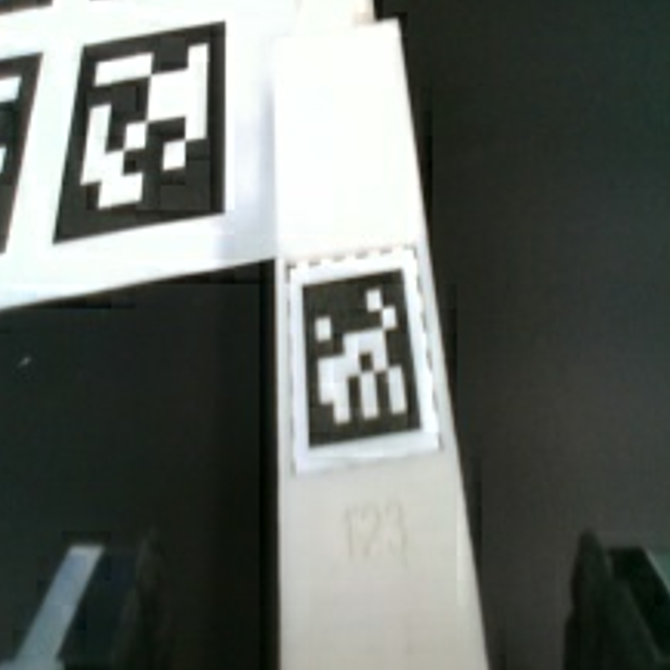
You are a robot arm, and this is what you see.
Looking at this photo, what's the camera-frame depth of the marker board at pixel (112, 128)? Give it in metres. about 0.152 metres
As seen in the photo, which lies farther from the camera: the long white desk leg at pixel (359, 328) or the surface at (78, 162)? the surface at (78, 162)
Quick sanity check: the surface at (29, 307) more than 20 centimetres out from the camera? no
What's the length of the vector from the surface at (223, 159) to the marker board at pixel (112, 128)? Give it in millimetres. about 36 millimetres
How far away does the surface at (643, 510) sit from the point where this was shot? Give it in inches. about 4.3 inches
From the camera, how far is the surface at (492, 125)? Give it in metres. about 0.147 metres
